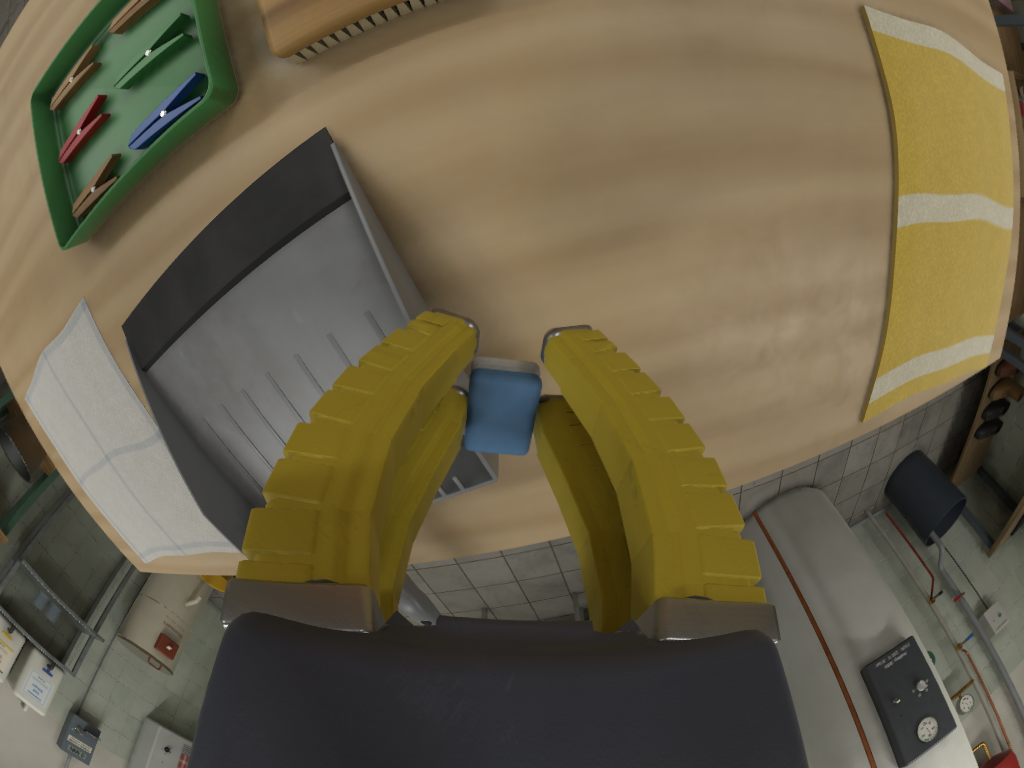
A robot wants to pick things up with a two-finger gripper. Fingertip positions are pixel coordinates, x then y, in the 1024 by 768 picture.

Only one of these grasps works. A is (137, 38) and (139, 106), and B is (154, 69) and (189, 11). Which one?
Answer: A

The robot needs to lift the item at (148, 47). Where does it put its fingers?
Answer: [[150, 35], [155, 79]]

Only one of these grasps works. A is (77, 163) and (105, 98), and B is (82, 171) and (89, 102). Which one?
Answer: B

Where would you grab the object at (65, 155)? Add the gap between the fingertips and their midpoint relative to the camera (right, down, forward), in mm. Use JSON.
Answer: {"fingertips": [[83, 105], [98, 160]], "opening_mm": 60, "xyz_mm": [-319, -190, 137]}

